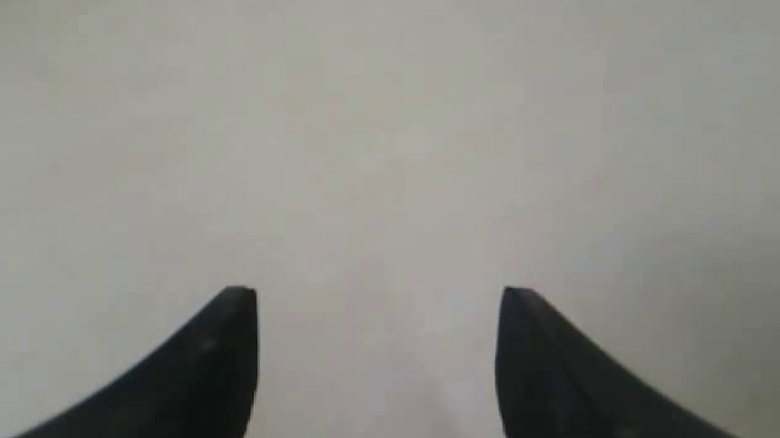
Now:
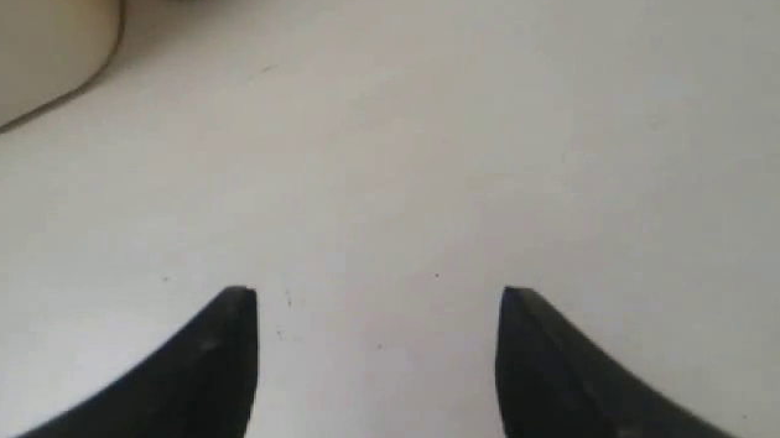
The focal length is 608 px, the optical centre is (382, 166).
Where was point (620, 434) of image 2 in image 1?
on the gripper
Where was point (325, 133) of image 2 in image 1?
[9, 201]
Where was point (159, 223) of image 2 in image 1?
out of view
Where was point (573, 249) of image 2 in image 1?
[327, 325]
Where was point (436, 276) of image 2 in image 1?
hidden
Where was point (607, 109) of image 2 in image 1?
[352, 167]
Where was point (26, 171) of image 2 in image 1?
out of view
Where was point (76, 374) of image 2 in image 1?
out of view
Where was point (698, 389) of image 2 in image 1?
out of view
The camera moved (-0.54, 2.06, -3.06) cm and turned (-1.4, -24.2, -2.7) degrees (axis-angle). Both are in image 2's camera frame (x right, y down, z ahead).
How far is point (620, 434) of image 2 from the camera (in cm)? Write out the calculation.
In image 1: it moves with the camera, so can't triangulate
Depth by eye: about 7.1 cm
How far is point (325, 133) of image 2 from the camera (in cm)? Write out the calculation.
In image 1: (9, 201)
Lens distortion: small
With the camera's turn undone = (9, 201) rotated by (1.4, 24.2, 2.7) degrees = (303, 172)
Parallax in y = 172 - 133 = 39 px
Pixels from centre = 172 - 166 = 6 px
Depth = (focal length * move down - pixels from centre * move ahead) / parallax = (608 * 2.06 - 6 * (-3.06)) / 39 = (1252.48 - (-18.36)) / 39 = 1270.84 / 39 = 32.6 cm
